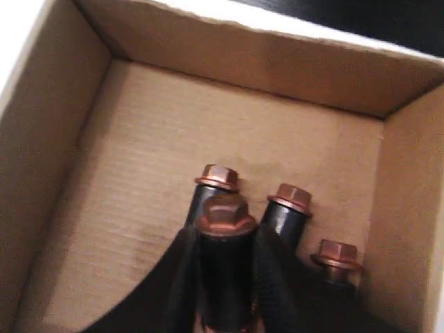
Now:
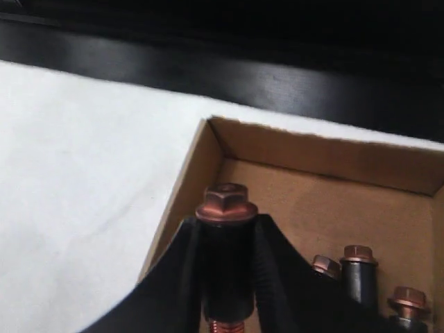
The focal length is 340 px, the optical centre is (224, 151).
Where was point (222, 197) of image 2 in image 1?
moved
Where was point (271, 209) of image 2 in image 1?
[176, 135]
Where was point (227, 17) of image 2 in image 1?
out of view
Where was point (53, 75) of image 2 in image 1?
out of view
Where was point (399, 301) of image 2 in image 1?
[327, 258]
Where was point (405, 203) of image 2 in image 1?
[349, 129]
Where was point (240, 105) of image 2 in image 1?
out of view
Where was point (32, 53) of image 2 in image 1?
out of view
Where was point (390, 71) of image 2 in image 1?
out of view
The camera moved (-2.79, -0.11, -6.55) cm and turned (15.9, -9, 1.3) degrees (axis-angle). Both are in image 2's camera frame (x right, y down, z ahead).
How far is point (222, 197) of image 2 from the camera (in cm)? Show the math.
Match in image 1: it moved, so can't triangulate
Depth by eye ≈ 9.8 cm
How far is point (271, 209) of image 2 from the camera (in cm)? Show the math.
Match in image 1: (176, 135)
Lens distortion: small
Without the rotation = (176, 135) rotated by (-15.9, 9, -1.3) degrees = (230, 231)
Shift in x = 230 - 271 = -41 px
Pixels from centre = 230 - 224 = 6 px
Depth = (focal length × move right - pixels from centre × move ahead) / shift = (340 × (-2.79) - 6 × (-6.55)) / (-41) = (-948.6 - (-39.3)) / (-41) = -909.3 / (-41) = 22.2 cm
